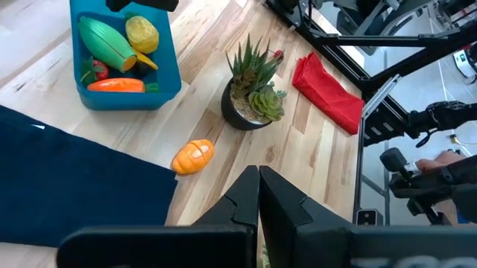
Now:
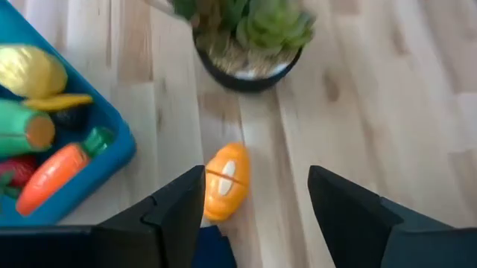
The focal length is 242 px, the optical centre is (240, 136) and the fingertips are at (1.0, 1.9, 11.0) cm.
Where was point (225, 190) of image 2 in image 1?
[196, 155]
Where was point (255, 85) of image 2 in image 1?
[239, 123]
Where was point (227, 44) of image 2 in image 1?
[242, 96]
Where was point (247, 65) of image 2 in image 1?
[243, 111]
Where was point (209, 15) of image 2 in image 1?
[246, 79]
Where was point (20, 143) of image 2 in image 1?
[119, 61]
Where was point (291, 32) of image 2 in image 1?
[271, 111]
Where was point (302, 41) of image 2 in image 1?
[273, 118]
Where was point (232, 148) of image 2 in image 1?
[209, 142]
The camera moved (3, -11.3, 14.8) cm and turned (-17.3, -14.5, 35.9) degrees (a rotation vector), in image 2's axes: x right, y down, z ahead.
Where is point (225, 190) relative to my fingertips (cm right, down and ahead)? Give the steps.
Same point in image 1: (196, 155)
Lens distortion: small
With the camera's turn undone = (196, 155) rotated by (17.3, 14.5, -35.9) degrees = (251, 89)
Disparity in y = 89 − 190 = -101 px
Pixels from centre = 89 − 136 = -47 px
Depth = (focal length × move down − pixels from centre × move ahead) / disparity = (242 × (-11.3) − (-47) × 14.8) / (-101) = (-2734.6 − (-695.6)) / (-101) = -2039 / (-101) = 20.2 cm
Right of the camera = (x − centre x) × depth / focal length = (225 − 240) × 20.2 / 242 = -1.3 cm
Down from the camera = (y − centre y) × depth / focal length = (190 − 136) × 20.2 / 242 = 4.5 cm
From the fingertips = (right, down, depth) − fingertips = (-1.3, 4.5, 20.2) − (1.0, 1.9, 11.0) = (-2.3, 2.6, 9.2) cm
Between the fingers? no
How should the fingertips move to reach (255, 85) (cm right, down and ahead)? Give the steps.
Same point in image 1: (239, 123)
Lens distortion: small
With the camera's turn undone = (239, 123) rotated by (17.3, 14.5, -35.9) degrees = (268, 33)
Disparity in y = 33 − 85 = -52 px
Pixels from centre = 33 − 136 = -103 px
Depth = (focal length × move down − pixels from centre × move ahead) / disparity = (242 × (-11.3) − (-103) × 14.8) / (-52) = (-2734.6 − (-1524.4)) / (-52) = -1210.2 / (-52) = 23.3 cm
Right of the camera = (x − centre x) × depth / focal length = (255 − 240) × 23.3 / 242 = 1.4 cm
Down from the camera = (y − centre y) × depth / focal length = (85 − 136) × 23.3 / 242 = -4.9 cm
From the fingertips = (right, down, depth) − fingertips = (1.4, -4.9, 23.3) − (1.0, 1.9, 11.0) = (0.4, -6.8, 12.3) cm
Between the fingers? no
